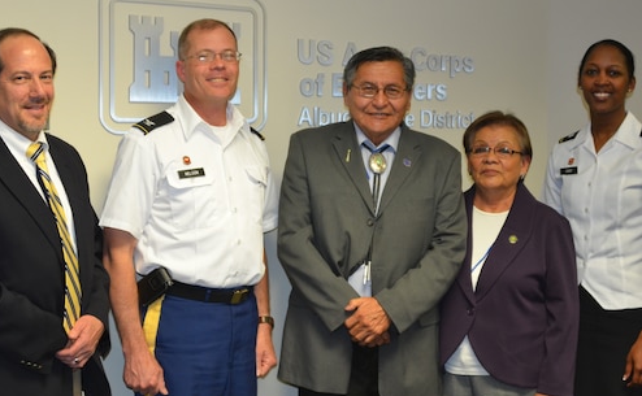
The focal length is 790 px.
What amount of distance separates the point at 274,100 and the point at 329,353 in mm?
1265

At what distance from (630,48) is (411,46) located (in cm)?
123

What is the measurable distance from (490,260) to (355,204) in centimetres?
50

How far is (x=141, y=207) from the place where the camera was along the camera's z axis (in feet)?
8.58

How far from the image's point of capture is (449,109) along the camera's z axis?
3815mm

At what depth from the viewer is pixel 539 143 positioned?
13.2 ft

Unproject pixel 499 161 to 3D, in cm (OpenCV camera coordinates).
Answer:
(63, -13, 278)

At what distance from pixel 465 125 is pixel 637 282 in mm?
1159

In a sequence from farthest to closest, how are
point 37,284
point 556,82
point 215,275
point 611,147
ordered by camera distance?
1. point 556,82
2. point 611,147
3. point 215,275
4. point 37,284

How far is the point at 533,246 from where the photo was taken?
272cm

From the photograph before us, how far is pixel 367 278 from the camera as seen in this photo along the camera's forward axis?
271cm

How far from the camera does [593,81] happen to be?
3.21 meters

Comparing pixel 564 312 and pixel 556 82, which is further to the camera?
pixel 556 82

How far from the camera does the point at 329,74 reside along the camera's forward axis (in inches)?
140

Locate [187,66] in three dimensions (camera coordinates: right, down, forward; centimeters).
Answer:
(-47, -46, 274)

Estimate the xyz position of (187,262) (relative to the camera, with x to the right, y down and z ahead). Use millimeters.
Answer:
(-449, 219, 2635)

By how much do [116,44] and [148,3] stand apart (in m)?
0.22

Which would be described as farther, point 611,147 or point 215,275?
point 611,147

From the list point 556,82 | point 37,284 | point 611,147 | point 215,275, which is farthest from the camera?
point 556,82

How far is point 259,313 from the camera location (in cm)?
290

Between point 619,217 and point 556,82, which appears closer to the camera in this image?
point 619,217

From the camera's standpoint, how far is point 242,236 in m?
2.71

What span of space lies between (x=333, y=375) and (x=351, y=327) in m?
0.19
